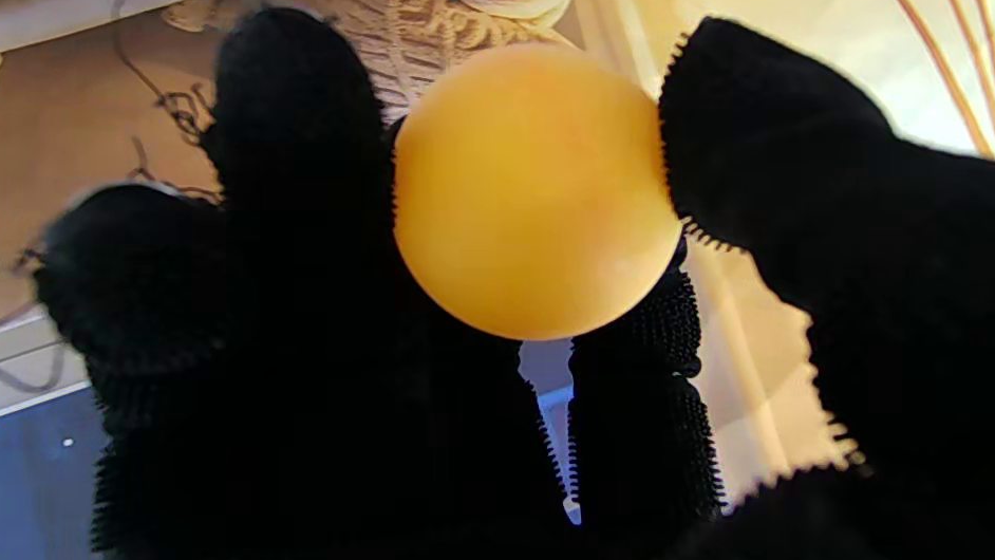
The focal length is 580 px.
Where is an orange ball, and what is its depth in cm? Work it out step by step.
Location: (536, 227)
Opposite edges: (500, 49), (560, 337)
Size in pixels = √((560 - 500)² + (337 - 49)²) = 294 px
Physical size ≈ 4.9 cm
Depth = focal length · physical size / size in pixels = 580 · 4.9 / 294 = 9.7 cm
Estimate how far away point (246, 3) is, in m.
0.46
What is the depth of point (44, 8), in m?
0.42
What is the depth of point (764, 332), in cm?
48.8
